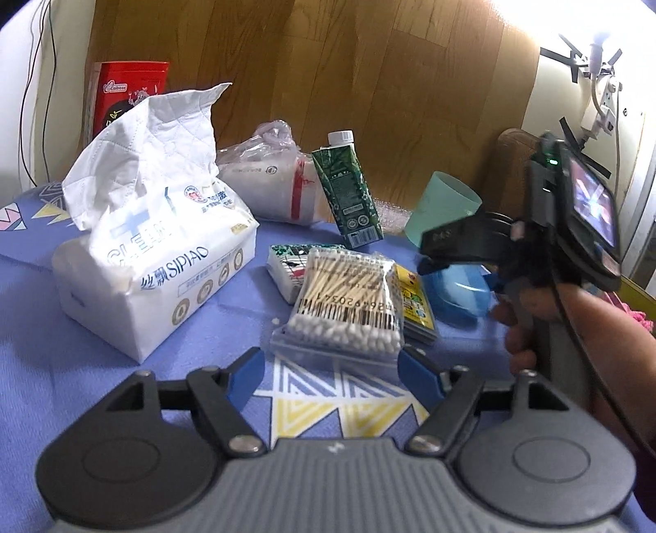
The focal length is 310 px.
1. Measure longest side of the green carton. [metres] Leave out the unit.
0.115
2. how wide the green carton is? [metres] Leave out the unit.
0.045
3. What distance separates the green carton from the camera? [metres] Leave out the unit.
0.309
